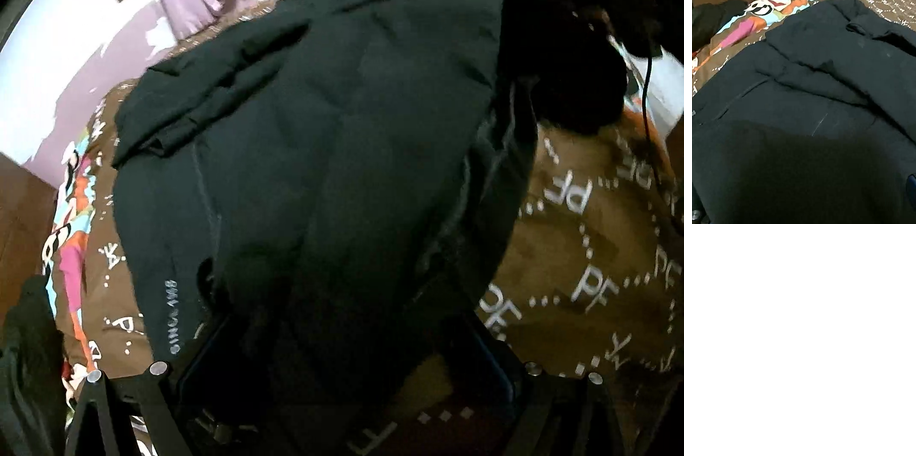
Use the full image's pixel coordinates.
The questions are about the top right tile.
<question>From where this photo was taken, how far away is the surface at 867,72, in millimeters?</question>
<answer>~211 millimeters</answer>
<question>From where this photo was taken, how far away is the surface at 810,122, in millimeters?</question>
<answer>~241 millimeters</answer>
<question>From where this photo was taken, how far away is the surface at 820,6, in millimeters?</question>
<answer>~402 millimeters</answer>
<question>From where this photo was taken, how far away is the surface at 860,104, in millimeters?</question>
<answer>~236 millimeters</answer>
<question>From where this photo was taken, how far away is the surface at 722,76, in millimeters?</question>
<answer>~315 millimeters</answer>
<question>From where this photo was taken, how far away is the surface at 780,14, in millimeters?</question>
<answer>~689 millimeters</answer>
